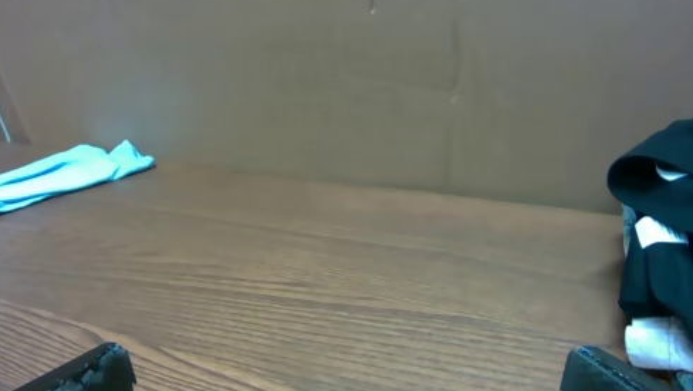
the surface at x=384, y=273 → the surface at x=513, y=255 length - 0.14 m
the surface at x=296, y=39 → the surface at x=161, y=216 length - 0.29 m
the surface at x=13, y=167 → the surface at x=162, y=297 length - 0.55 m
farthest of the surface at x=384, y=273 and the surface at x=513, y=115 - the surface at x=513, y=115
depth at the surface at x=513, y=255 - 0.49 m
measured depth of the surface at x=296, y=39 - 0.61 m
depth to the surface at x=162, y=297 - 0.44 m
camera range to the surface at x=13, y=167 - 0.79 m
